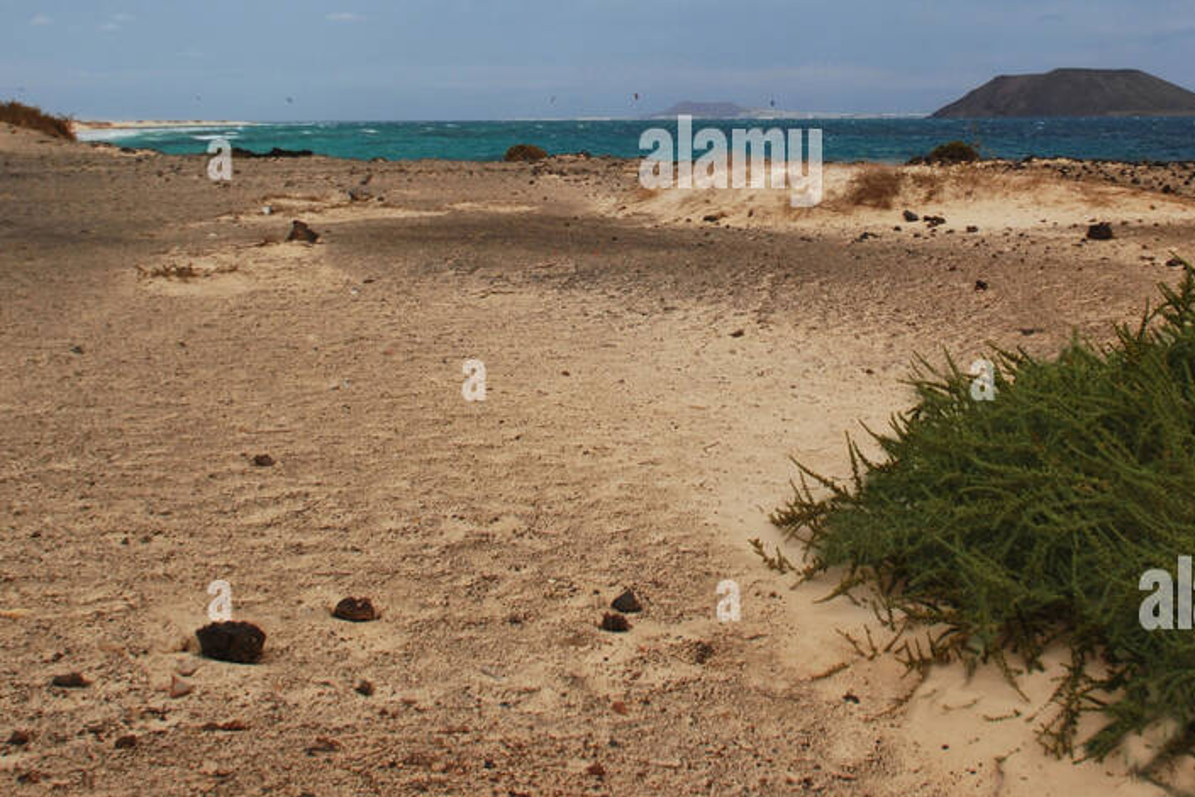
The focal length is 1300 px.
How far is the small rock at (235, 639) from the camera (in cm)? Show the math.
Edges: (195, 636), (266, 642)
Physical size ≈ 26.4 cm
Size in pixels = √((266 - 195)² + (642 - 636)²) = 71 px
Depth = focal length · physical size / size in pixels = 1300 · 26.4 / 71 = 483.4 cm
